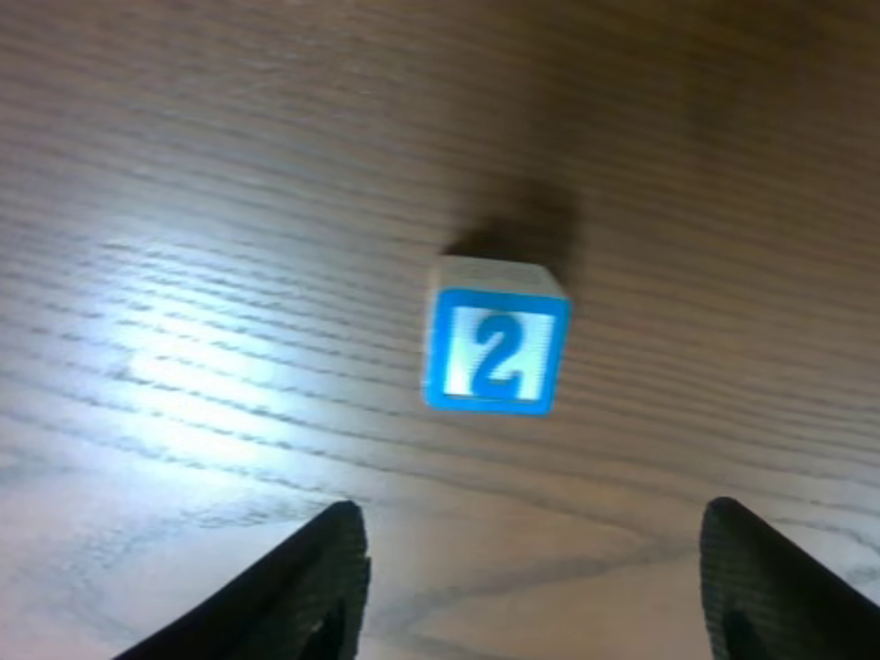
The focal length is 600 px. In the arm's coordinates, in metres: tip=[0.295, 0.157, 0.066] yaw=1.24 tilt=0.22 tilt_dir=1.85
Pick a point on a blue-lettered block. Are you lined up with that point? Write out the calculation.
Blue-lettered block: at (501, 305)
Going straight down, the gripper lands at: (491, 416)
Gap right in the picture: about 0.002 m
Gap up in the picture: about 0.027 m
Picture right, in the arm's axes = (cos(yaw), sin(yaw)) = (cos(1.24), sin(1.24)) = (0.325, 0.946)
Picture up, in the arm's axes = (-sin(yaw), cos(yaw)) = (-0.946, 0.325)
Move = gap right * picture right + gap up * picture up = 0.002 * (0.325, 0.946) + 0.027 * (-0.946, 0.325) = (-0.025, 0.011) m
Goal = tip + move = (0.295, 0.157) + (-0.025, 0.011) = (0.270, 0.168) m
Distance to move = sqrt((-0.025)^2 + 0.011^2) = 0.027 m
Lined up (within 0.02 m)? 0.027 >= 0.02, so no
